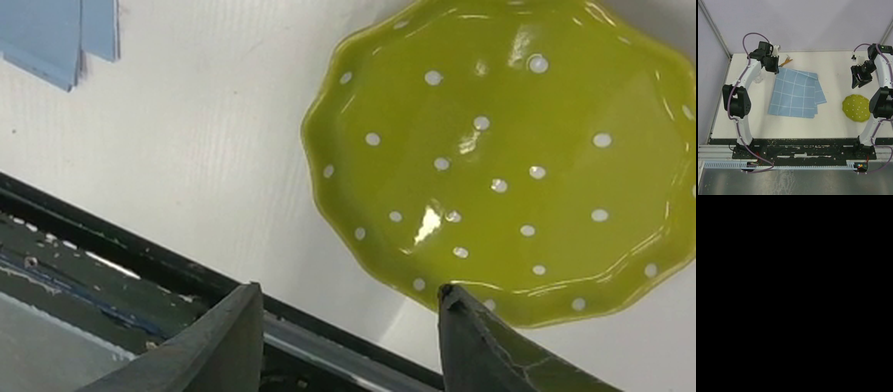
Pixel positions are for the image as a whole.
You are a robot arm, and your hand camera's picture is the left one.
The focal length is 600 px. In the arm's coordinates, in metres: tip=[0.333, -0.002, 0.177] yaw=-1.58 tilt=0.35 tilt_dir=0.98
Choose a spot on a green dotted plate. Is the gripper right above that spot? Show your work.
Green dotted plate: pixel (520, 153)
Where the gripper would land: (454, 44)
Offset right in the picture ≈ 0.036 m
Offset up in the picture ≈ -0.051 m
Picture right, in the arm's axes = (cos(yaw), sin(yaw)) = (cos(-1.58), sin(-1.58)) = (-0.009, -1.000)
Picture up, in the arm's axes = (-sin(yaw), cos(yaw)) = (1.000, -0.009)
Move = offset right × picture right + offset up × picture up = 0.036 × (-0.009, -1.000) + (-0.051) × (1.000, -0.009) = (-0.051, -0.036) m
New position = tip + move = (0.333, -0.002) + (-0.051, -0.036) = (0.282, -0.038) m
Distance to move = √((-0.051)² + (-0.036)²) = 0.062 m
Lined up (within 0.02 m)? 0.062 ≥ 0.02, so no
